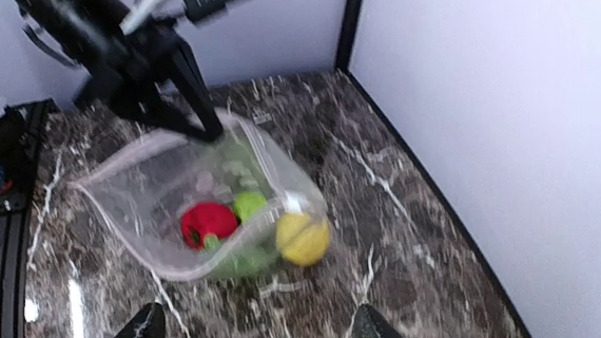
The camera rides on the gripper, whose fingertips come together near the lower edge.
On which side, left or right, of the fingers is the bag at column 141, row 191? The bag at column 141, row 191? left.
Determine if the end effector, advanced 0.08 m along its pointing direction, would still be short of the bag at column 141, row 191. Yes
